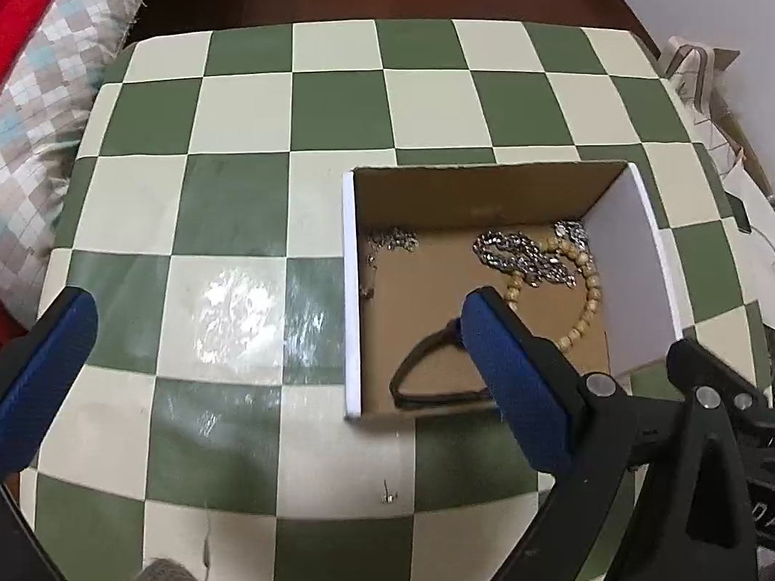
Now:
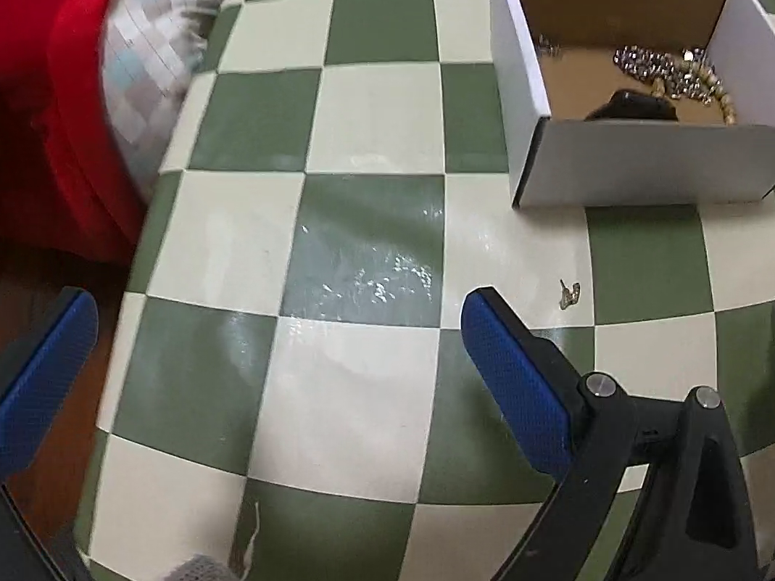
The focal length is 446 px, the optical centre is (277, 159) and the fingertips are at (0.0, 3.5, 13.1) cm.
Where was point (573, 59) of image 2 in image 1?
[429, 250]
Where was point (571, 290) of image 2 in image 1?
[392, 494]
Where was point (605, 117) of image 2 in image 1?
[436, 349]
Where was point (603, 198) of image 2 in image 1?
[433, 415]
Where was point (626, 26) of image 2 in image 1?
[492, 212]
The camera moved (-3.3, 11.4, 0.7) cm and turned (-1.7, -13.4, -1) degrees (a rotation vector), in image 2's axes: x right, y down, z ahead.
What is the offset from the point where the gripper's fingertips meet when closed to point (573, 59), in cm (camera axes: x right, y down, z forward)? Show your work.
Match in image 1: (429, 250)
Lens distortion: too large to triangulate
Depth ≈ 22.9 cm
Right of the camera ≈ 18.5 cm
Down from the camera ≈ -6.3 cm
From the fingertips = (right, down, depth) - fingertips = (18.5, -6.3, 22.9) - (0.0, 3.5, 13.1) = (18.5, -9.8, 9.8) cm
Would the fingertips close on that exact spot? no
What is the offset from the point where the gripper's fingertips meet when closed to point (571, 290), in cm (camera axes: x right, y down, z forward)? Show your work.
Match in image 1: (392, 494)
Lens distortion: too large to triangulate
Depth ≈ 16.6 cm
Right of the camera ≈ 13.6 cm
Down from the camera ≈ 6.0 cm
From the fingertips = (right, down, depth) - fingertips = (13.6, 6.0, 16.6) - (0.0, 3.5, 13.1) = (13.6, 2.5, 3.5) cm
Would the fingertips close on that exact spot? no
